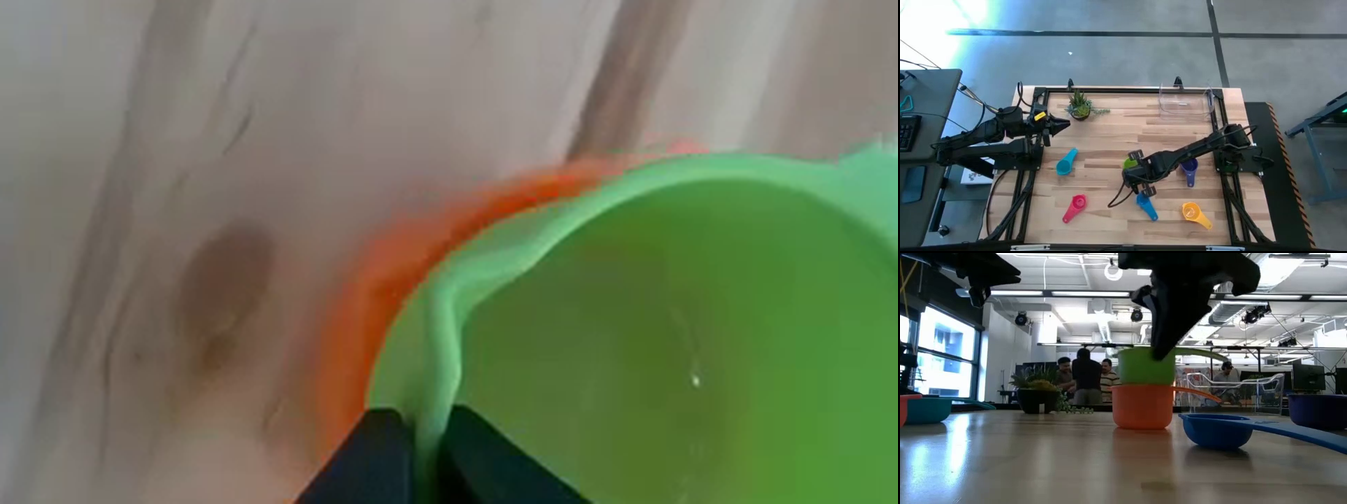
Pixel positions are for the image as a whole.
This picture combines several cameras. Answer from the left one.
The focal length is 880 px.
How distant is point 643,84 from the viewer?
22.0 centimetres

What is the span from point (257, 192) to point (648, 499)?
0.100 meters

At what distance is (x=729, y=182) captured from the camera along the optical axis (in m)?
0.127

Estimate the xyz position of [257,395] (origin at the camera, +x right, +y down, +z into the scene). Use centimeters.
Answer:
(-4.2, 3.2, 18.9)

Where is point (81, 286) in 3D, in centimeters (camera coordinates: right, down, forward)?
(-7.7, 0.7, 17.4)

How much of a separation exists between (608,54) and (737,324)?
90mm

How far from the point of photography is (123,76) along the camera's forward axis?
0.578ft

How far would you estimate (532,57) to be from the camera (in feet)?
0.687

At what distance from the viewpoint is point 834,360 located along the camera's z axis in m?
0.142

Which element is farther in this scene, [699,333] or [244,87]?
[244,87]

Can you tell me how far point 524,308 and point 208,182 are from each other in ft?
0.249

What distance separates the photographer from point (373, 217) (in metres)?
0.197

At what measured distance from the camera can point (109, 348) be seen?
177mm

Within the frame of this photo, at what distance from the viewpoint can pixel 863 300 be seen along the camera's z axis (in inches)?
5.38

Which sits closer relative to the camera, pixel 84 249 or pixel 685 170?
pixel 685 170

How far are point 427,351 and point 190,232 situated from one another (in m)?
0.097

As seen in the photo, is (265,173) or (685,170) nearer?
(685,170)
